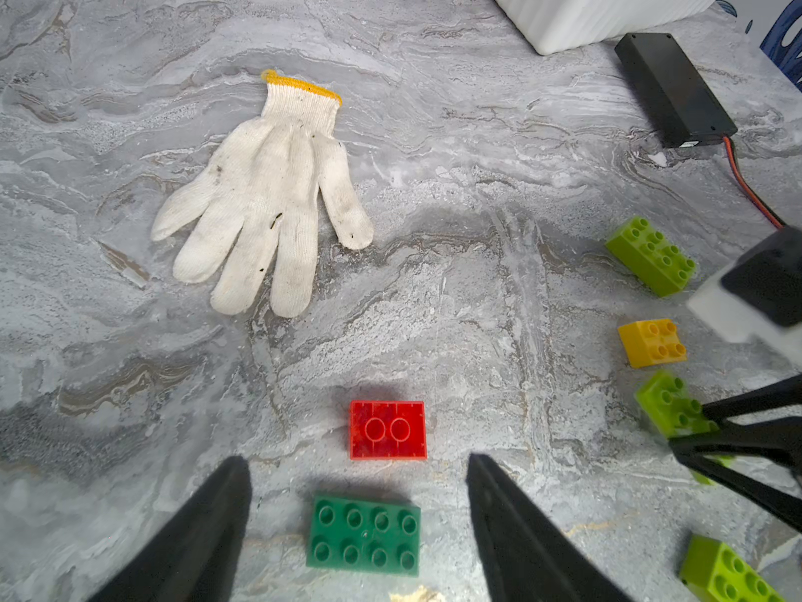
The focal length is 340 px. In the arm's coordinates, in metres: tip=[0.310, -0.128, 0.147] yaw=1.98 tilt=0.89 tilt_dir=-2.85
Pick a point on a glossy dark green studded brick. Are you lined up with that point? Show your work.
Glossy dark green studded brick: pixel (366, 536)
Spot straight below the gripper: (331, 457)
Offset right in the image ≈ 0.020 m
Offset up in the image ≈ -0.037 m
Image right, in the arm's axes = (cos(yaw), sin(yaw)) = (cos(1.98), sin(1.98)) = (-0.398, 0.917)
Image up, in the arm's axes = (-sin(yaw), cos(yaw)) = (-0.917, -0.398)
Move = offset right * image right + offset up * image up = 0.020 * (-0.398, 0.917) + (-0.037) * (-0.917, -0.398) = (0.026, 0.033) m
Target = tip + move = (0.310, -0.128) + (0.026, 0.033) = (0.336, -0.095) m
Length of the move = sqrt(0.026^2 + 0.033^2) = 0.042 m
Lined up (within 0.02 m)? 0.042 >= 0.02, so no
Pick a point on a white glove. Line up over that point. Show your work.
White glove: pixel (279, 155)
Spot straight below the gripper: (331, 457)
Offset right in the image ≈ -0.050 m
Offset up in the image ≈ 0.217 m
Image right, in the arm's axes = (cos(yaw), sin(yaw)) = (cos(1.98), sin(1.98)) = (-0.398, 0.917)
Image up, in the arm's axes = (-sin(yaw), cos(yaw)) = (-0.917, -0.398)
Move = offset right * image right + offset up * image up = -0.050 * (-0.398, 0.917) + 0.217 * (-0.917, -0.398) = (-0.179, -0.132) m
Target = tip + move = (0.310, -0.128) + (-0.179, -0.132) = (0.131, -0.260) m
Length of the move = sqrt((-0.179)^2 + (-0.132)^2) = 0.222 m
Lined up already (within 0.02 m)? 0.222 >= 0.02, so no
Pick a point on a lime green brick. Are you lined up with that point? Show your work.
Lime green brick: pixel (650, 256)
Spot straight below the gripper: (331, 457)
Offset right in the image ≈ 0.266 m
Offset up in the image ≈ 0.142 m
Image right, in the arm's axes = (cos(yaw), sin(yaw)) = (cos(1.98), sin(1.98)) = (-0.398, 0.917)
Image up, in the arm's axes = (-sin(yaw), cos(yaw)) = (-0.917, -0.398)
Move = offset right * image right + offset up * image up = 0.266 * (-0.398, 0.917) + 0.142 * (-0.917, -0.398) = (-0.236, 0.187) m
Target = tip + move = (0.310, -0.128) + (-0.236, 0.187) = (0.074, 0.059) m
Length of the move = sqrt((-0.236)^2 + 0.187^2) = 0.301 m
Lined up (within 0.02 m)? 0.301 >= 0.02, so no
